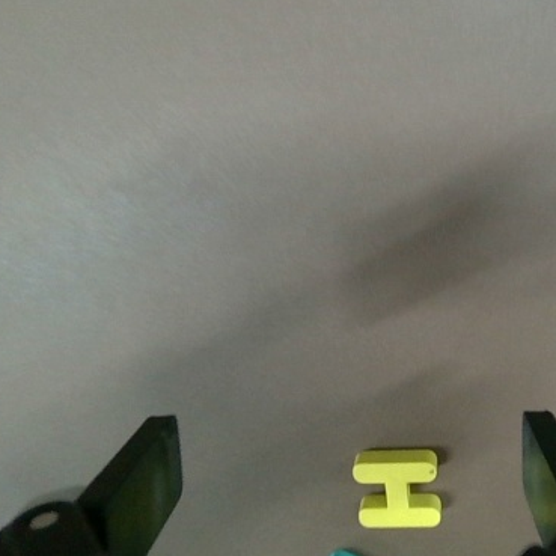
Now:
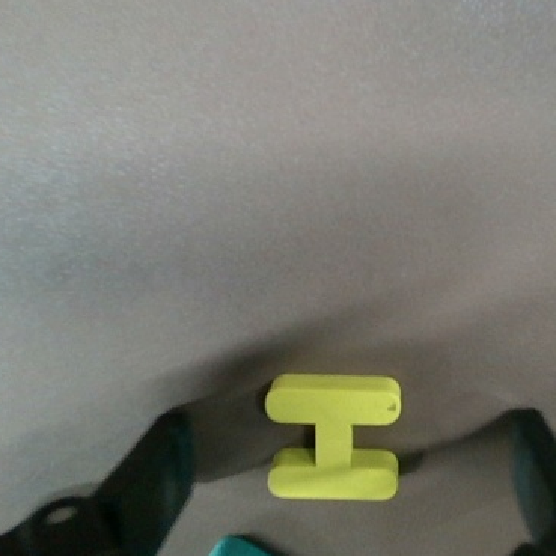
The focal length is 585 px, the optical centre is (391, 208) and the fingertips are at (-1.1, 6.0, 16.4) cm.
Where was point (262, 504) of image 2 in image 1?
[357, 530]
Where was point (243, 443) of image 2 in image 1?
[339, 491]
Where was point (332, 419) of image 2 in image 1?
[395, 480]
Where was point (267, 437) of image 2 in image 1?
[355, 490]
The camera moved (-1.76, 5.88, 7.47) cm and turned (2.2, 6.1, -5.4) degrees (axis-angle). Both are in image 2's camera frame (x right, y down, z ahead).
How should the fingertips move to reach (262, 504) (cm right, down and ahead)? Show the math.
In image 1: (357, 530)
Lens distortion: small
Without the rotation = (357, 530) rotated by (-2.2, -6.1, 5.4) degrees = (260, 557)
Shift in y = 557 - 504 = 53 px
Pixels from centre = 557 - 208 = 349 px
Depth = (focal length × move down - pixels from centre × move ahead) / shift = (585 × 5.88 - 349 × 7.47) / 53 = (3439.8 - 2607.03) / 53 = 832.77 / 53 = 15.7 cm
Right of the camera = (x - centre x) × depth / focal length = (262 - 391) × 15.7 / 585 = -3.5 cm
Down from the camera = (y - centre y) × depth / focal length = (504 - 208) × 15.7 / 585 = 7.9 cm
Offset = (right, down, depth) - fingertips = (-3.5, 7.9, 15.7) - (-1.1, 6.0, 16.4) = (-2.4, 1.9, -0.7) cm
Between the fingers? no
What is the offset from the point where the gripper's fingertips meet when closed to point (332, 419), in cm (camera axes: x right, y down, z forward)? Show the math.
In image 1: (395, 480)
Lens distortion: small
Without the rotation = (395, 480) rotated by (-2.2, -6.1, 5.4) degrees = (305, 506)
Shift in y = 506 - 419 = 87 px
Pixels from centre = 506 - 208 = 298 px
Depth = (focal length × move down - pixels from centre × move ahead) / shift = (585 × 5.88 - 298 × 7.47) / 87 = (3439.8 - 2226.06) / 87 = 1213.74 / 87 = 14.0 cm
Right of the camera = (x - centre x) × depth / focal length = (332 - 391) × 14.0 / 585 = -1.4 cm
Down from the camera = (y - centre y) × depth / focal length = (419 - 208) × 14.0 / 585 = 5.0 cm
Offset = (right, down, depth) - fingertips = (-1.4, 5.0, 14.0) - (-1.1, 6.0, 16.4) = (-0.3, -1.0, -2.4) cm
Between the fingers? maybe
